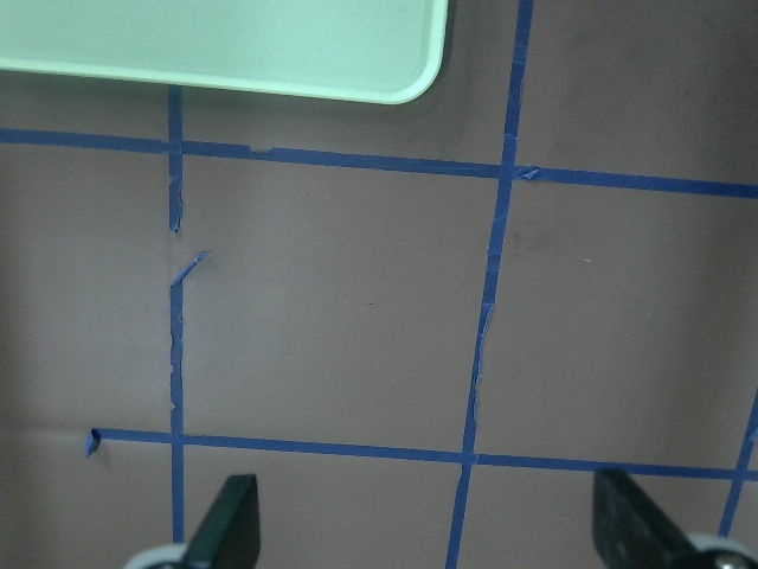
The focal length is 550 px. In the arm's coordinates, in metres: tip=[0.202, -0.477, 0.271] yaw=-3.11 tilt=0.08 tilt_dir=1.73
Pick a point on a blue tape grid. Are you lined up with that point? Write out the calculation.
Blue tape grid: pixel (178, 147)
Where the gripper would land: (395, 296)
Error right in the picture ~ -0.155 m
Error up in the picture ~ 0.117 m
Picture right, in the arm's axes = (cos(yaw), sin(yaw)) = (cos(-3.11), sin(-3.11)) = (-1.000, -0.032)
Picture up, in the arm's axes = (-sin(yaw), cos(yaw)) = (0.032, -1.000)
Move = error right * picture right + error up * picture up = -0.155 * (-1.000, -0.032) + 0.117 * (0.032, -1.000) = (0.159, -0.112) m
New position = tip + move = (0.202, -0.477) + (0.159, -0.112) = (0.361, -0.589) m
Length of the move = sqrt(0.159**2 + (-0.112)**2) = 0.194 m
Lined up (within 0.02 m)? 0.194 >= 0.02, so no
